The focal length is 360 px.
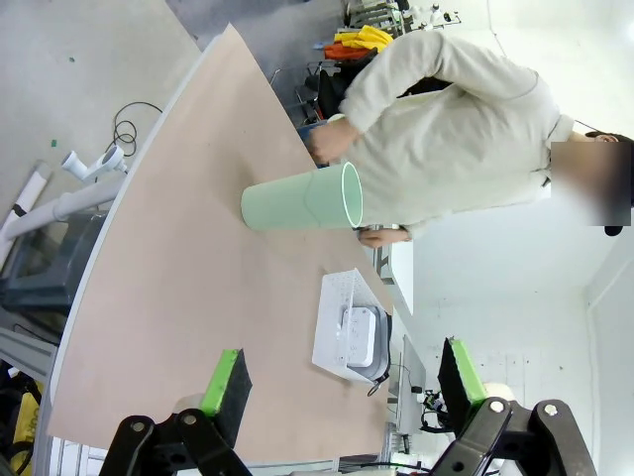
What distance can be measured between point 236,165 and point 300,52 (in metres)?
3.09

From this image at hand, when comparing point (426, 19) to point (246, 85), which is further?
point (426, 19)

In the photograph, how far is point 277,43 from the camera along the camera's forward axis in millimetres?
2611

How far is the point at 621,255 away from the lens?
2.04 metres

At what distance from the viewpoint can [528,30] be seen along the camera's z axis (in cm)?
379.9

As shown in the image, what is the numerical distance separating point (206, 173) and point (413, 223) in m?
0.72

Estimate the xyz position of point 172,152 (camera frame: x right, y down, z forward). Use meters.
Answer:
(-0.175, -0.120, 0.377)

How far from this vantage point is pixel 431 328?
11.692 feet

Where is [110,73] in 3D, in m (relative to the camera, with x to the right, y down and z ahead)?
(-0.921, -0.783, 1.210)

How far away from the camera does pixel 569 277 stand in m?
2.70

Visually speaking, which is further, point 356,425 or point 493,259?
point 493,259

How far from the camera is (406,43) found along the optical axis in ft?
2.13

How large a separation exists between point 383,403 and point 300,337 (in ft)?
2.32

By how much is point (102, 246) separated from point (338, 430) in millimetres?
688

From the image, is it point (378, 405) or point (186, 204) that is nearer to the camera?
point (186, 204)

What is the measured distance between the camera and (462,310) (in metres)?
3.47

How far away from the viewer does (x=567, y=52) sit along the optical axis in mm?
3370

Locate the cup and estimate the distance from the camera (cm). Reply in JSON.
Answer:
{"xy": [302, 203], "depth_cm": 45.7}
